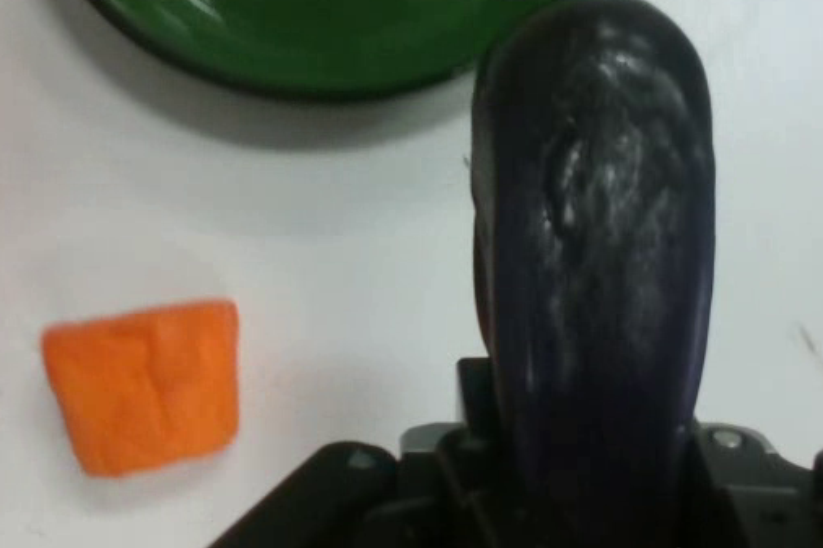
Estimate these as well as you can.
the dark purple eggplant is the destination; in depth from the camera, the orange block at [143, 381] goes closer
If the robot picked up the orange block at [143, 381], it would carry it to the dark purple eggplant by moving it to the right in the frame.
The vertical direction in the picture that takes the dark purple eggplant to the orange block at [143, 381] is down.
